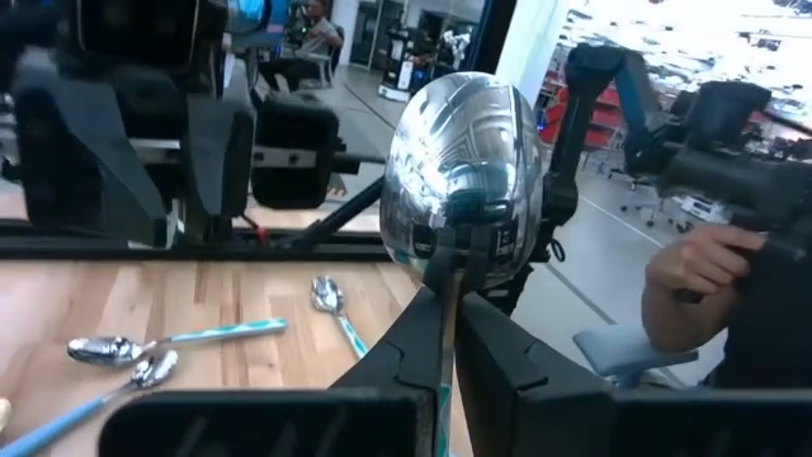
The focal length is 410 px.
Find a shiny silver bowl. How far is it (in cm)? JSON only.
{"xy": [463, 165], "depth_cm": 9.1}
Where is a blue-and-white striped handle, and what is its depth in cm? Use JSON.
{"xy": [272, 325], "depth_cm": 47.7}
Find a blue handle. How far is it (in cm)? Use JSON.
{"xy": [52, 430], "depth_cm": 31.5}
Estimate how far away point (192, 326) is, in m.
0.46
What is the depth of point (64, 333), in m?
0.41
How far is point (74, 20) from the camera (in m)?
0.17
